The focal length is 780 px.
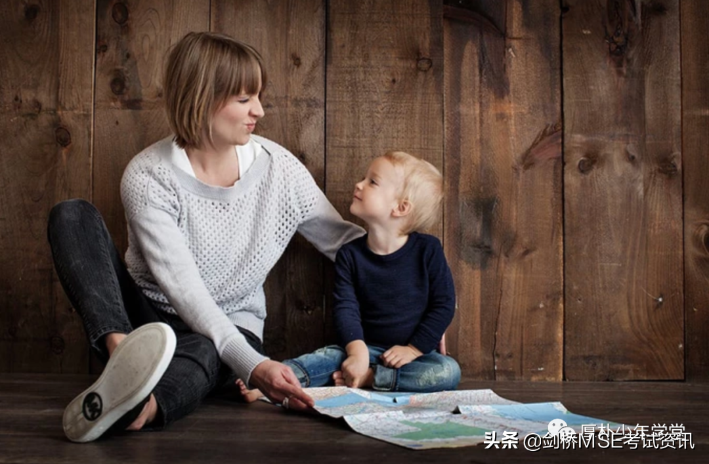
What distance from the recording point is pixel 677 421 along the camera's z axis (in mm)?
1342

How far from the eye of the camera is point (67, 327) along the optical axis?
190 cm

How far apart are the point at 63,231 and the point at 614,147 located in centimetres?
126

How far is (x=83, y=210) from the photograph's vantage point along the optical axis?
1472mm

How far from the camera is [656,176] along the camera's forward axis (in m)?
1.87

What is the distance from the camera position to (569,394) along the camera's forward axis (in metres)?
1.65

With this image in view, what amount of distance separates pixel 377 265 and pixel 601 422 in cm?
64

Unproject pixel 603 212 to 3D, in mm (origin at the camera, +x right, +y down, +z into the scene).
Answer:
(600, -47, 1870)

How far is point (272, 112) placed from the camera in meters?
1.90

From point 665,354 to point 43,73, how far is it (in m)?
1.66

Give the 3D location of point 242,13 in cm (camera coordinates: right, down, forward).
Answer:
(-27, -53, 189)

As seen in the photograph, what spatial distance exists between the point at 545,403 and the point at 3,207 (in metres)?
1.36

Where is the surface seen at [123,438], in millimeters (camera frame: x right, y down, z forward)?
(-347, 311, 1166)

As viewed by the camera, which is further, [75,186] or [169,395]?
[75,186]

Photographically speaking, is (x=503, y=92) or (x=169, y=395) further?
(x=503, y=92)

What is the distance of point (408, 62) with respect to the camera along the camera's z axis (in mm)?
1885

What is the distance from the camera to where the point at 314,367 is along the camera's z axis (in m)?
1.64

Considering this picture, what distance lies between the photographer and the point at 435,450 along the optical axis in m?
1.11

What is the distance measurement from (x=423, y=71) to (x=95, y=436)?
1154mm

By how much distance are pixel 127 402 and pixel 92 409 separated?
0.07 m
